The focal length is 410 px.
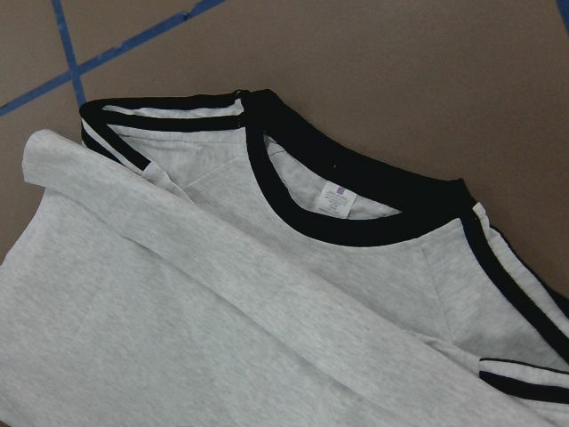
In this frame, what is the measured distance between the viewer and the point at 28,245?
14.32 inches

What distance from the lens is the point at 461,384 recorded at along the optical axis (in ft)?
0.812

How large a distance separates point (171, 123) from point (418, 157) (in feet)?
0.655

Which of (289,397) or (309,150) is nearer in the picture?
(289,397)

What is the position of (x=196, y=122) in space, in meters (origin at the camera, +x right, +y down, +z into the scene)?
(-0.074, -0.074, 0.338)

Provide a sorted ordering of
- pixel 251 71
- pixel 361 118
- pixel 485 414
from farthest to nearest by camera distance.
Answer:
1. pixel 251 71
2. pixel 361 118
3. pixel 485 414

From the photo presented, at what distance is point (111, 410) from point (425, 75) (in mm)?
355

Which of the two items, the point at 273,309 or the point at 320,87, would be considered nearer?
the point at 273,309

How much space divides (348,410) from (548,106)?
0.243 m

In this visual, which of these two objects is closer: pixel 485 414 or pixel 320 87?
pixel 485 414

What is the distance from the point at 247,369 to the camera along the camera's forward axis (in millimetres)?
295

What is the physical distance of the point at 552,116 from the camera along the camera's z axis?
0.906 feet

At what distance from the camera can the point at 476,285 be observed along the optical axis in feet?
0.904

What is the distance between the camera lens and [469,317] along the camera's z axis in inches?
10.73

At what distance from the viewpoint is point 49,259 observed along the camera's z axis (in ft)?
1.165

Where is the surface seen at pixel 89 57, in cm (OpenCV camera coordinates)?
(-18.4, -14.5, 38.4)

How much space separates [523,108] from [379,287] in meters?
0.158

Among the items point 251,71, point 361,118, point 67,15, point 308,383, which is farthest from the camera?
point 67,15

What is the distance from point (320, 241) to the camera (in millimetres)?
307

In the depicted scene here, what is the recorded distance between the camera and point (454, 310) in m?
0.275

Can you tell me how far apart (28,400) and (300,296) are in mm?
258

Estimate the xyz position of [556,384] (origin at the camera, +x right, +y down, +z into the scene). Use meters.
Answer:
(0.161, 0.103, 0.243)

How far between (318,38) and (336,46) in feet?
0.053
